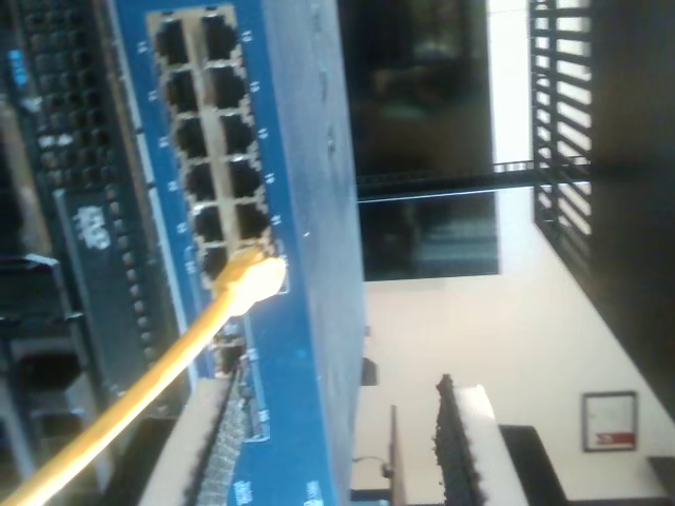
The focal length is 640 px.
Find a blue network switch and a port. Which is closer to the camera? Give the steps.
Blue network switch: pixel (306, 332), depth ≈ 22.1 cm
Port: pixel (228, 84), depth ≈ 19.5 cm
Depths: 19.5 < 22.1
Closer: port
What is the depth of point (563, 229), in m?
0.515
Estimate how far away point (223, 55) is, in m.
0.192
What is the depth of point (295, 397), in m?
0.229
